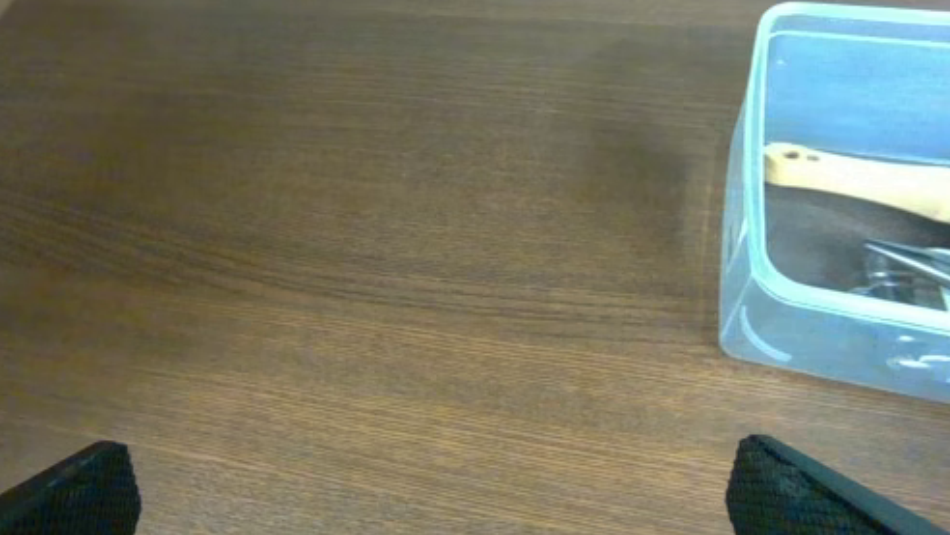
Input: In the left-right direction, how far is the container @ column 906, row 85 from the fingers? (Unit: mm)
Output: right 274
Input: does the gripper need to shift left to line up with the wooden handle
Write 1 for yes and 0 for no.
Output: 0
Input: How far to go forward till I'm level with the container? (Unit: mm) Digits only.
Output: 299
Input: What's the remaining forward stroke to the wooden handle? (Unit: mm) Digits only.
Output: 258
